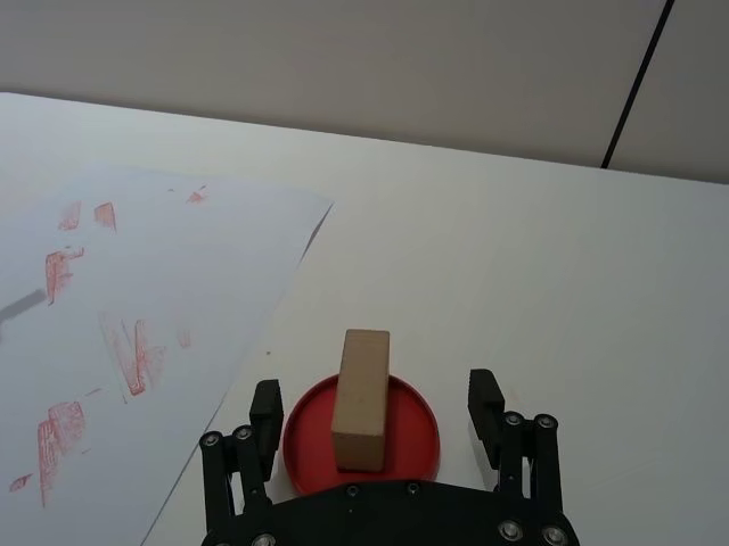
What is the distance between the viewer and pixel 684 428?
19.6 centimetres

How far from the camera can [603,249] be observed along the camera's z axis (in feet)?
0.882

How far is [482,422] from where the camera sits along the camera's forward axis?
0.161 metres

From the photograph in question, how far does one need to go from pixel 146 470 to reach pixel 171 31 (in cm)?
34.5

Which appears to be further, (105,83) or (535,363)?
(105,83)

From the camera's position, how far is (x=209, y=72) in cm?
38.5

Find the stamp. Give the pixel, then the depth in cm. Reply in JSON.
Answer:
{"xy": [361, 382], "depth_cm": 16.4}

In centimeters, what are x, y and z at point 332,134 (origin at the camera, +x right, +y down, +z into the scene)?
(-2.8, -11.6, 37.6)

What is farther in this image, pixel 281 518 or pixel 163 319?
pixel 163 319

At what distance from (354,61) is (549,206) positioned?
17.9 centimetres

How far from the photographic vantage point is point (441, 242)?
279 mm

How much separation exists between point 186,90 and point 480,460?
0.389 metres

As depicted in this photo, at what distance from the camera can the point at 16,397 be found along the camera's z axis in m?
0.218

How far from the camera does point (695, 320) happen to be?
9.20 inches

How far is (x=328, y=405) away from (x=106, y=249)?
191mm

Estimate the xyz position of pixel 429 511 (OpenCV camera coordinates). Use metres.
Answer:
(0.015, 0.056, 0.104)

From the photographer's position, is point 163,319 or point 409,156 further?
point 409,156

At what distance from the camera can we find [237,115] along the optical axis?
40.5 cm
